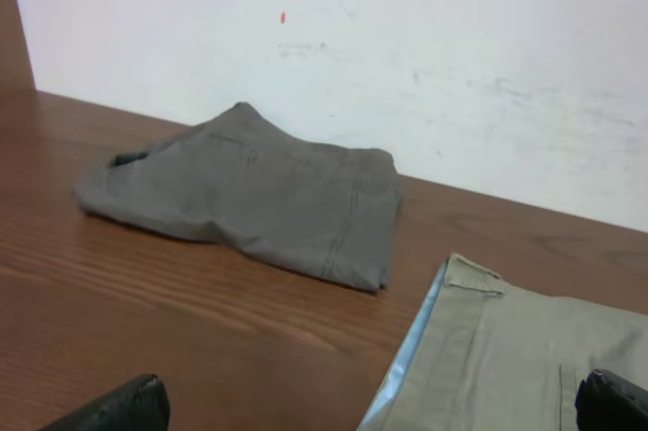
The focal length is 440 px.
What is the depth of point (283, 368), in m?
0.30
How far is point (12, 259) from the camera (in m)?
0.33
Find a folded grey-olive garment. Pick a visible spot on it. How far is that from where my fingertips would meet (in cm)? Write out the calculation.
Where the fingertips would meet: pixel (369, 395), depth ~ 9.5 cm
Folded grey-olive garment: pixel (251, 194), depth ~ 41.3 cm
Ahead = object depth - fingertip depth = 41.3 - 9.5 = 31.8 cm
Right of the fingertips ~ -11.6 cm
Down from the fingertips ~ -7.9 cm
Total distance = sqrt(ahead**2 + right**2 + down**2) = sqrt(31.8**2 + (-11.6)**2 + (-7.9)**2) = 34.8 cm
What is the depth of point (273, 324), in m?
0.33
